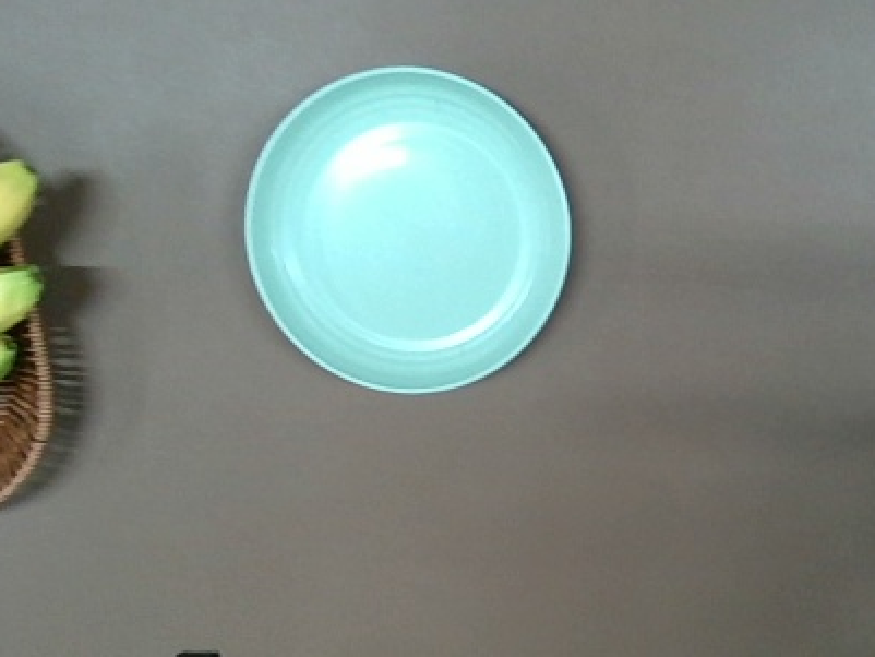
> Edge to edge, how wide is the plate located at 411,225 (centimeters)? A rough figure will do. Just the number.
20
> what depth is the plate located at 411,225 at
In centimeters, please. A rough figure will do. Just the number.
53
